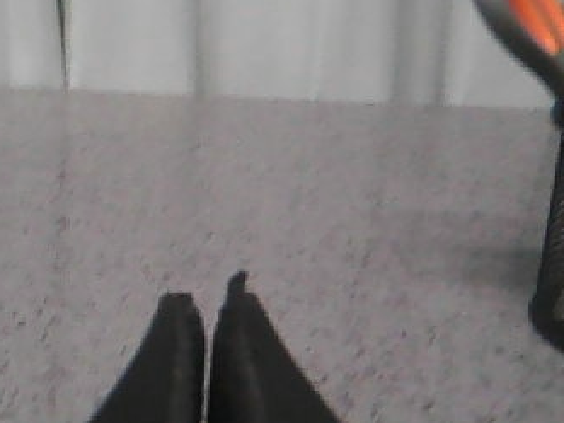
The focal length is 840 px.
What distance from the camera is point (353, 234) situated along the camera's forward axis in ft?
1.476

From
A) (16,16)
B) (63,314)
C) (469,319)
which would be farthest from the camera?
(16,16)

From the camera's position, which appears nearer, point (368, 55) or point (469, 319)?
point (469, 319)

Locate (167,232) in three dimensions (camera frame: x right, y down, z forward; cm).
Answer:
(-5.9, 1.1, 43.3)

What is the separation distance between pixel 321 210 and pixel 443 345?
0.445 feet

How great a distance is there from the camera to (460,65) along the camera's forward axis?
2.231 feet

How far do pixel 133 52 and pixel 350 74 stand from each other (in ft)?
0.568

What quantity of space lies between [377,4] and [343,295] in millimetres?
325

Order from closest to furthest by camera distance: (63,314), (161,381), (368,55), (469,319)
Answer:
(161,381), (63,314), (469,319), (368,55)

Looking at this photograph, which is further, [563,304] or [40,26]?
[40,26]

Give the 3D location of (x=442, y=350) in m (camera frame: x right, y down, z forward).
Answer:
(0.064, 0.055, 0.357)

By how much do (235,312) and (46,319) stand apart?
26.1cm

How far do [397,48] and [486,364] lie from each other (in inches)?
14.73

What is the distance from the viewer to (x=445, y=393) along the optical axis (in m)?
0.331

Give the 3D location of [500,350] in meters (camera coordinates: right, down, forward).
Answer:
(0.088, 0.055, 0.361)

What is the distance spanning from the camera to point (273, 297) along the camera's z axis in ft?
1.260

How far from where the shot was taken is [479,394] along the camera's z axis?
0.332 m

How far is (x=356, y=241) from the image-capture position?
1.456ft

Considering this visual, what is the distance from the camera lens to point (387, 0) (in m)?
0.646

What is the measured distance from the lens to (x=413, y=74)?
0.692 m

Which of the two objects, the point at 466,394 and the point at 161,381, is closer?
the point at 161,381

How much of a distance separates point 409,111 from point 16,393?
0.428 metres

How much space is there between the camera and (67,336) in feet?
1.121
